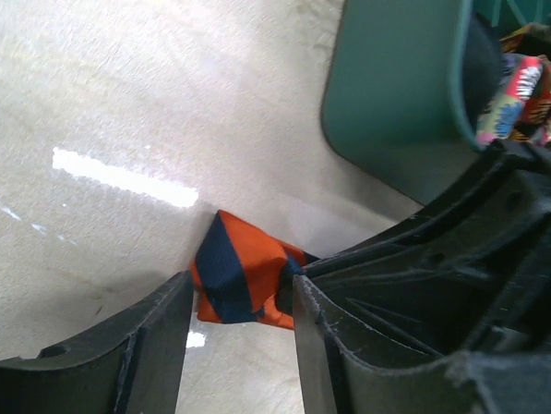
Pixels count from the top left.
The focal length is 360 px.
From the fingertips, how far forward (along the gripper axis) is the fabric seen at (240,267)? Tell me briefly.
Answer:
1.0 centimeters from the fingertips.
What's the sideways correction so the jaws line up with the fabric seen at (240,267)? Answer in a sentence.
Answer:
It comes to 0.1 centimeters left.
